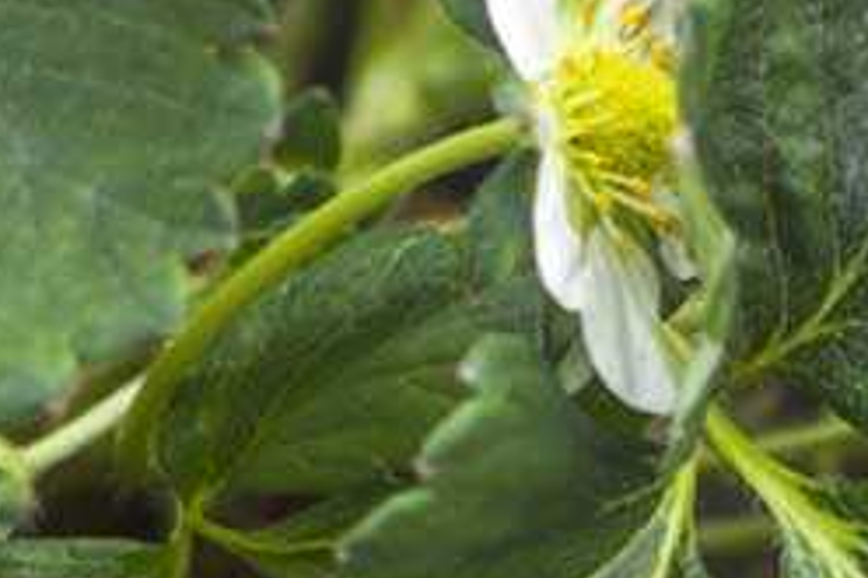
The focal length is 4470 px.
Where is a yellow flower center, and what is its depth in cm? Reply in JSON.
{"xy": [617, 124], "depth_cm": 31.4}
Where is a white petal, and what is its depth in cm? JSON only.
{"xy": [628, 324], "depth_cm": 31.1}
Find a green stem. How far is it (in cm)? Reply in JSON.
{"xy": [292, 260], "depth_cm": 31.1}
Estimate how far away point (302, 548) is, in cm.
31.9
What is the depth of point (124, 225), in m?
0.300
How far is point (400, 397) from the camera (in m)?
0.312
